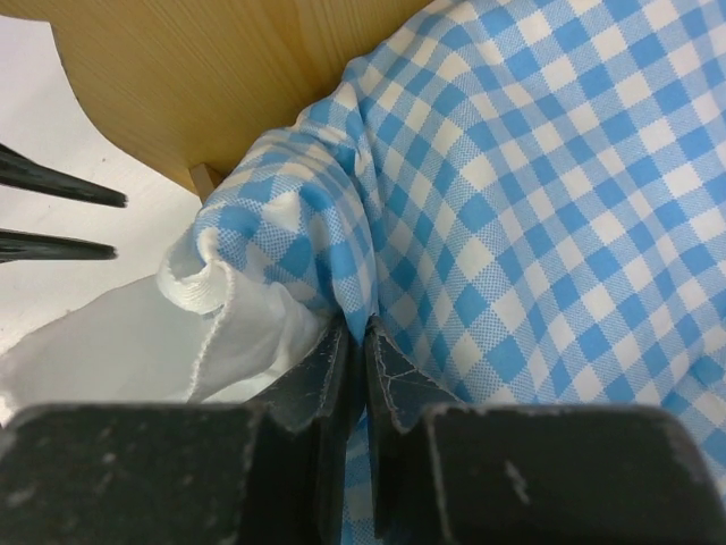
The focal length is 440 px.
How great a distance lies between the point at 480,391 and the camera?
0.138 meters

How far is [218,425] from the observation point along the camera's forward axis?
0.109 feet

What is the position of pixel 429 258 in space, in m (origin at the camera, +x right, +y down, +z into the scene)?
(0.023, -0.005, 0.151)

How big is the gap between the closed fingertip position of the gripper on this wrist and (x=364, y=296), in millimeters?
18

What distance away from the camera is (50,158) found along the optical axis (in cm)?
36.4

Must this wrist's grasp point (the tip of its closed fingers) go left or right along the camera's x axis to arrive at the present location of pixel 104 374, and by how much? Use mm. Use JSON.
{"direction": "left", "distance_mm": 81}

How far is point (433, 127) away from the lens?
0.155 m

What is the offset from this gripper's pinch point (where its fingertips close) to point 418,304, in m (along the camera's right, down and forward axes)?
(0.021, -0.006, 0.006)

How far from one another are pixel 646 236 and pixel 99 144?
38.6cm

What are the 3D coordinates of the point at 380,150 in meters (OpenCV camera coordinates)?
(0.007, -0.047, 0.170)

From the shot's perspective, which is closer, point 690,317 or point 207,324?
point 207,324

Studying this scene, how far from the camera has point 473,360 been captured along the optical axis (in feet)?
0.458

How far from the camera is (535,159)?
0.161 metres

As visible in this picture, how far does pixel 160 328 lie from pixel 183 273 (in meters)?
0.022

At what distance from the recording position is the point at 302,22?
175 mm

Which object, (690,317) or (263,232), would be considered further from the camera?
(690,317)

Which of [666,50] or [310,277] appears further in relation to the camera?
[666,50]

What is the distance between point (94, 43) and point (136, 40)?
13mm

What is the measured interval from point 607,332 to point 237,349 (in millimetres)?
126

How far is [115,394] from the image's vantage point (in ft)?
0.465

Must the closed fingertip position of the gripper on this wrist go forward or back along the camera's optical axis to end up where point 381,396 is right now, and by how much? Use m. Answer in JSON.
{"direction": "back", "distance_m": 0.066}

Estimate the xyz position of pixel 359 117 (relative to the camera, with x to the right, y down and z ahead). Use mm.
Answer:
(-2, -60, 170)

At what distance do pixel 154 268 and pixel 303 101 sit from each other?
189 millimetres

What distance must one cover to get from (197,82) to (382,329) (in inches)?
5.04

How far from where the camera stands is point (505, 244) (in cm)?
14.4
